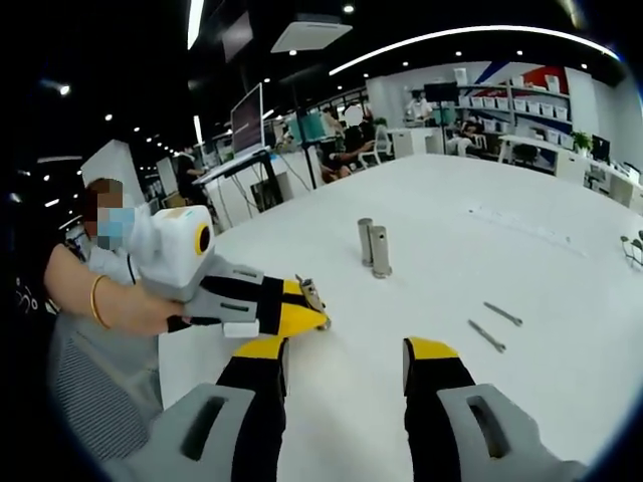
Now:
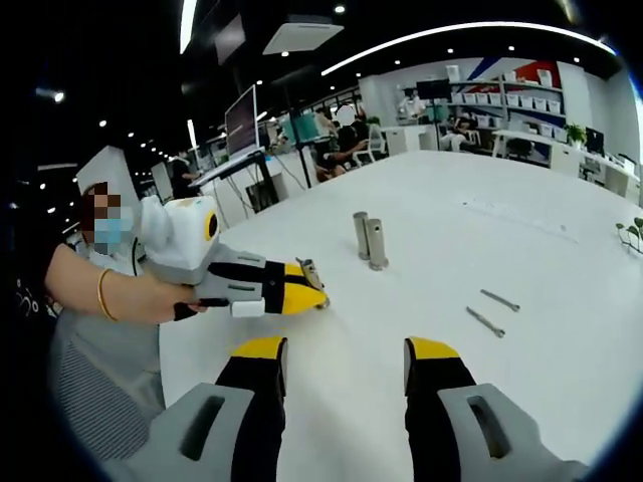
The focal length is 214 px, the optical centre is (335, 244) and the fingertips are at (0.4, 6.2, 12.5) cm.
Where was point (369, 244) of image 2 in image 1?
[373, 252]
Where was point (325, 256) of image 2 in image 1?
[327, 261]
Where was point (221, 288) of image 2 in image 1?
[213, 307]
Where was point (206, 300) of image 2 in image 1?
[197, 319]
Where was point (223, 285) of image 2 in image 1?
[215, 303]
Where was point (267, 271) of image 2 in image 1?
[264, 288]
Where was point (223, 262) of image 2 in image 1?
[218, 276]
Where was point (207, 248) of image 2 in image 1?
[198, 263]
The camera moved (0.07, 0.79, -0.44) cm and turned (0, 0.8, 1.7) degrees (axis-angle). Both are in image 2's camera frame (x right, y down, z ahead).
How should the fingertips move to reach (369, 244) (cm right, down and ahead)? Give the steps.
Same point in image 1: (373, 252)
Lens distortion: small
Corrected for the turn = (373, 252) rotated by (0, -0.8, -1.7) degrees = (370, 251)
Disparity in y = 251 - 244 = 7 px, too small to triangulate
Estimated depth: about 25.9 cm
Right of the camera = (x - centre x) * depth / focal length = (369 - 335) * 25.9 / 214 = 4.1 cm
Down from the camera = (y - centre y) * depth / focal length = (244 - 244) * 25.9 / 214 = 0.0 cm
From the fingertips = (right, down, depth) - fingertips = (4.1, 0.0, 25.9) - (0.4, 6.2, 12.5) = (3.7, -6.2, 13.4) cm
Between the fingers? no
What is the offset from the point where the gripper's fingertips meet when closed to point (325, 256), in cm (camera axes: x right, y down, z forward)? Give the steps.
Same point in image 1: (327, 261)
Lens distortion: small
Corrected for the turn = (327, 261) rotated by (0, -0.8, -1.7) degrees = (325, 261)
Disparity in y = 261 - 256 = 5 px, too small to triangulate
Estimated depth: about 32.6 cm
Right of the camera = (x - centre x) * depth / focal length = (325 - 335) * 32.6 / 214 = -1.5 cm
Down from the camera = (y - centre y) * depth / focal length = (256 - 244) * 32.6 / 214 = 1.8 cm
From the fingertips = (right, down, depth) - fingertips = (-1.5, 1.8, 32.6) - (0.4, 6.2, 12.5) = (-1.9, -4.4, 20.1) cm
Between the fingers? no
